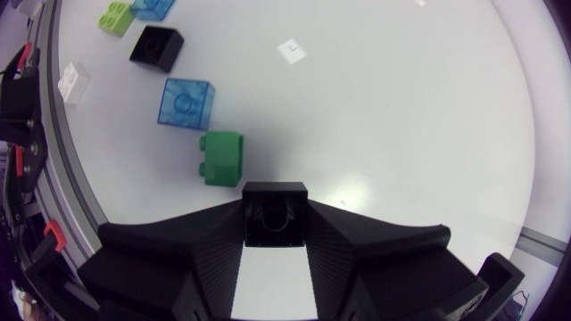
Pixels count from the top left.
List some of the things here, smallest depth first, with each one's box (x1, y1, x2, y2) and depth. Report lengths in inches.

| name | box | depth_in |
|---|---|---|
| black toy block | [243, 182, 308, 247] | 3.7 |
| green toy block | [199, 131, 244, 187] | 4.3 |
| black toy block | [129, 26, 184, 73] | 4.5 |
| translucent blue toy block | [158, 78, 215, 130] | 4.6 |
| white paper square | [277, 39, 306, 64] | 5.6 |

